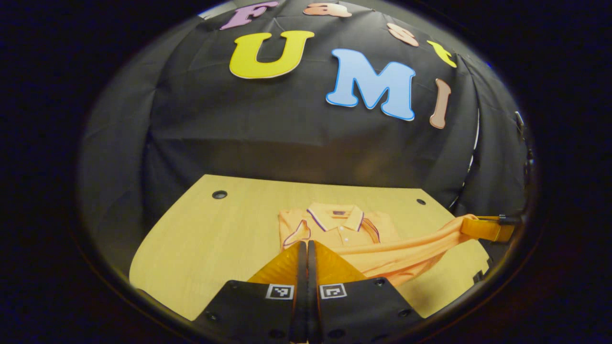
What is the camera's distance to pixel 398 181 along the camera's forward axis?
694mm

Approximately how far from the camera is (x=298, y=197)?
1.786ft

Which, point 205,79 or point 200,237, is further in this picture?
point 205,79

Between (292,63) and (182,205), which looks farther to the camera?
(292,63)

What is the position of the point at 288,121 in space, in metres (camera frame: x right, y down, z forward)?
(-0.071, -0.235, 0.536)

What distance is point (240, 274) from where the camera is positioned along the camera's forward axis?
224 millimetres

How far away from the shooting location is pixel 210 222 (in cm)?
34.4

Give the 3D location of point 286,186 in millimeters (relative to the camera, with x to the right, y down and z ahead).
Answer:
(-81, 43, 597)

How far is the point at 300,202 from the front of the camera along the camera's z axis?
0.52m

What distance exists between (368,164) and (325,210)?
0.32 m

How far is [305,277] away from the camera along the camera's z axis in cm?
7.9

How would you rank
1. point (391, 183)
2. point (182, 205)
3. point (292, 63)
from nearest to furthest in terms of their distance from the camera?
point (182, 205), point (292, 63), point (391, 183)

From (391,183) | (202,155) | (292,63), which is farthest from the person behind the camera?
(391,183)

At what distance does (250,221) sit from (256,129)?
38.1cm

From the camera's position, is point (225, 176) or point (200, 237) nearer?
point (200, 237)

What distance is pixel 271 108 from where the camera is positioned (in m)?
0.51

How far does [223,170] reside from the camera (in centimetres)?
61.4

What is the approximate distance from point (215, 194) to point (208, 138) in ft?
0.93

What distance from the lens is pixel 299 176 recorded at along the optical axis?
64.0 cm

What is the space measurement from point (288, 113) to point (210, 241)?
532 millimetres

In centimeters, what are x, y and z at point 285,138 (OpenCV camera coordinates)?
(-8.2, -16.7, 56.2)

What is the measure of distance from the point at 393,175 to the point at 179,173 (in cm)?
110.3

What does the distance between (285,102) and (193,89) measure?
1.521ft
